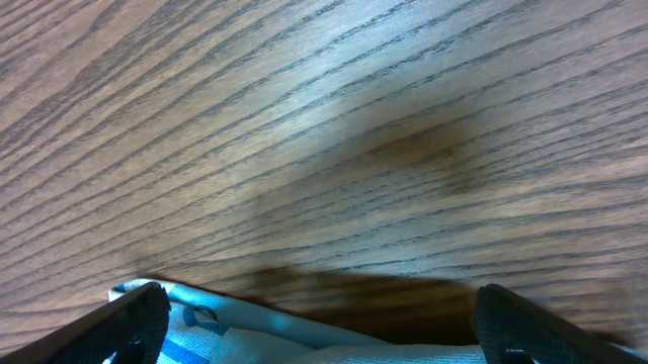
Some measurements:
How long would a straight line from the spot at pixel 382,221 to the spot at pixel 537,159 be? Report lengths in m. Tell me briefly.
0.062 m or so.
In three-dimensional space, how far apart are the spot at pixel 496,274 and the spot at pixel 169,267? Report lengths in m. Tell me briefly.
Estimated: 0.151 m.
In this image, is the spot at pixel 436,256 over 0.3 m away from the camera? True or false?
False
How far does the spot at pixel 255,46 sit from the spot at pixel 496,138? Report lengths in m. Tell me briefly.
Around 0.100 m.
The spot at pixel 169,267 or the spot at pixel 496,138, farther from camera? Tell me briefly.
That's the spot at pixel 169,267.
